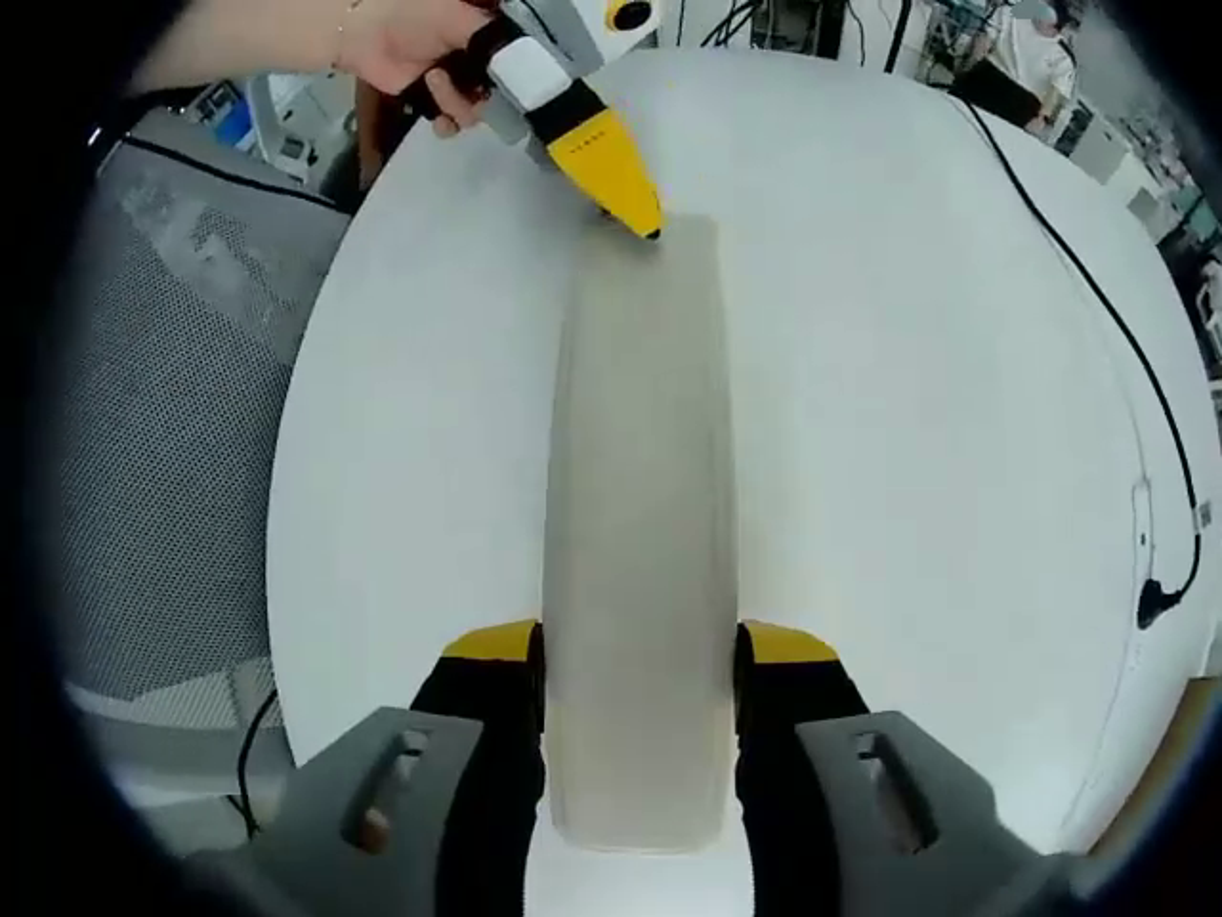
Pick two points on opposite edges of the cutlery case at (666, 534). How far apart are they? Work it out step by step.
Actual size ≈ 5.4 cm
Endpoints: (545, 534), (736, 534)
Size in the image = 736 - 545 = 191 px
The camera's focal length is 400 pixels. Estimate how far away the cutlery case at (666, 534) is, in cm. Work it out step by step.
Depth = focal length · actual size / size in the image = 400 · 5.4 / 191 = 11.3 cm
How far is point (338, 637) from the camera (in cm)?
14.8
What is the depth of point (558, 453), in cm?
11.7
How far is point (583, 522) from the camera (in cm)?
11.0
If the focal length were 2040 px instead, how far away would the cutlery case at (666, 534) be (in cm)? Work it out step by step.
Depth = focal length · actual size / size in the image = 2040 · 5.4 / 191 = 57.7 cm
